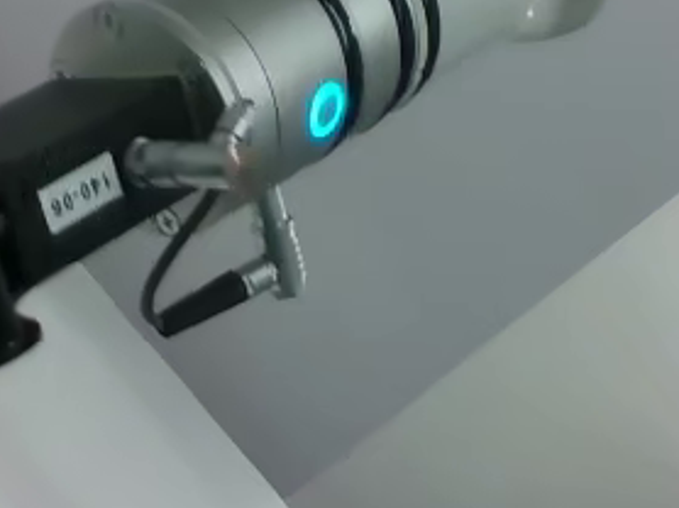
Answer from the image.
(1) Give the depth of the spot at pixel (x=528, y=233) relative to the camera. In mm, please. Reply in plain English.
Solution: The distance between the lens and the spot at pixel (x=528, y=233) is 752mm.
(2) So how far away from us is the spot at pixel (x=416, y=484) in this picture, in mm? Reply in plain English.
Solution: The camera sees the spot at pixel (x=416, y=484) at a depth of 2933mm.
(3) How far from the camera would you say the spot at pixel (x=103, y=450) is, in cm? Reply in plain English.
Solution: The range from the camera to the spot at pixel (x=103, y=450) is 56.9cm.
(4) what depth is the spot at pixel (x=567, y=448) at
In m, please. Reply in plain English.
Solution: From the viewpoint of this photo, the spot at pixel (x=567, y=448) is 2.915m away.
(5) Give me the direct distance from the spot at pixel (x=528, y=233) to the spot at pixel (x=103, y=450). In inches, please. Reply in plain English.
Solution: The vector from the spot at pixel (x=528, y=233) to the spot at pixel (x=103, y=450) has a length of 10.8in.
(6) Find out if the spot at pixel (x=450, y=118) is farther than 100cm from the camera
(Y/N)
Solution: N
